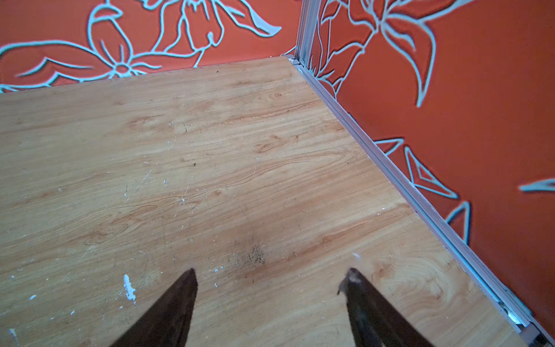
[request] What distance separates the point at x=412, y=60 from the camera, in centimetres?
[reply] 31.8
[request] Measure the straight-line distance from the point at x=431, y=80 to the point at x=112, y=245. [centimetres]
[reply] 49.3
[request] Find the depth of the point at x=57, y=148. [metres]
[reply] 0.306
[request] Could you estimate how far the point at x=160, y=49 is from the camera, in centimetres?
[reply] 44.7
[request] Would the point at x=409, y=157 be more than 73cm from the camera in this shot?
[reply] No.
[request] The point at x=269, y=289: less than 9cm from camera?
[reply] No.
